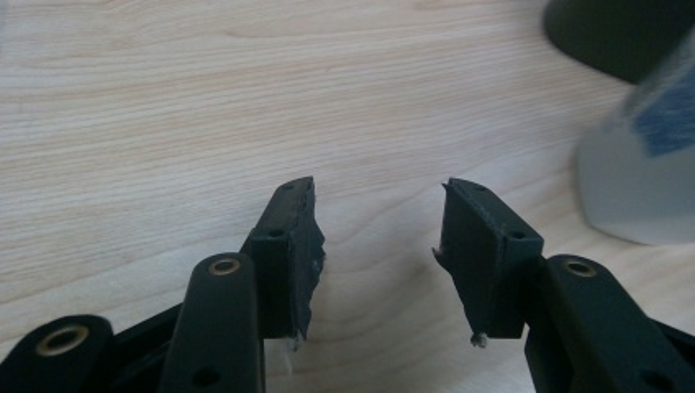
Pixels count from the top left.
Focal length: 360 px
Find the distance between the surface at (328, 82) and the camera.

0.149 metres

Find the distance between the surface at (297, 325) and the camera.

0.076 metres

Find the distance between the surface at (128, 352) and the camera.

0.061 metres

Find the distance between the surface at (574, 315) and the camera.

0.056 metres

